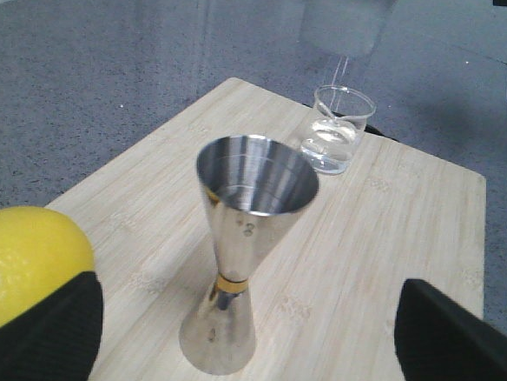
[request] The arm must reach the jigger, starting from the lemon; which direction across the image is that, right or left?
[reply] Right.
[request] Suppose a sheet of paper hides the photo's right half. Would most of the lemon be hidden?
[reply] No.
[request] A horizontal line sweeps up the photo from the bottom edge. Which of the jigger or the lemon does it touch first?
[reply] The lemon.
